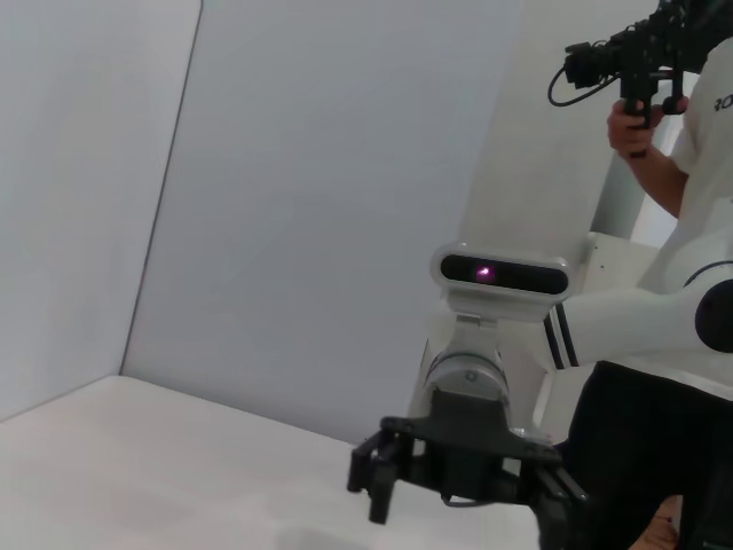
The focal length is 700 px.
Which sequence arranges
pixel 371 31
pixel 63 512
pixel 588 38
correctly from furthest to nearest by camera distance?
pixel 588 38
pixel 371 31
pixel 63 512

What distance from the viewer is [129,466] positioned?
0.68m

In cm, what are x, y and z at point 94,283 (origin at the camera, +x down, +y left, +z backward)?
(0.6, 29.8, -79.1)

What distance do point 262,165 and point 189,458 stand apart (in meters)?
0.38

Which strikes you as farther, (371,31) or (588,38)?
(588,38)

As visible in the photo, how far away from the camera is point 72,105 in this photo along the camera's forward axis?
675 millimetres

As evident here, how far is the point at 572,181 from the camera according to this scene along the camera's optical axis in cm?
194.6

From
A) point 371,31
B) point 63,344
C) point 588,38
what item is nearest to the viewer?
point 63,344

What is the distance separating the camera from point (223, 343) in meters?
0.91

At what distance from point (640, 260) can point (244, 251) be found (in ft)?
4.36

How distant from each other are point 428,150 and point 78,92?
417 mm

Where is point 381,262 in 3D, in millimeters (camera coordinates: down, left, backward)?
(-20, -29, -899)

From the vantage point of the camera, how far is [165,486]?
0.66 meters

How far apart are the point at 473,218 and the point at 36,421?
1443 millimetres

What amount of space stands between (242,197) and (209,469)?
0.35 metres

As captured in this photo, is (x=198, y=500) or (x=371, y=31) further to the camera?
(x=371, y=31)

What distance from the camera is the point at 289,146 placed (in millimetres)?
895

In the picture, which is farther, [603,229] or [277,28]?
[603,229]

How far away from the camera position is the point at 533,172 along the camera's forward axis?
6.387ft

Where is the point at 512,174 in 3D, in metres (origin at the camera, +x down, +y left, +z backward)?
(-0.289, -0.427, -1.949)

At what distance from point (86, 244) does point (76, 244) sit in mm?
21

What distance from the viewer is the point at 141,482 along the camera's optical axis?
25.61 inches

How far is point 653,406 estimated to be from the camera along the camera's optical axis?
1.03 m
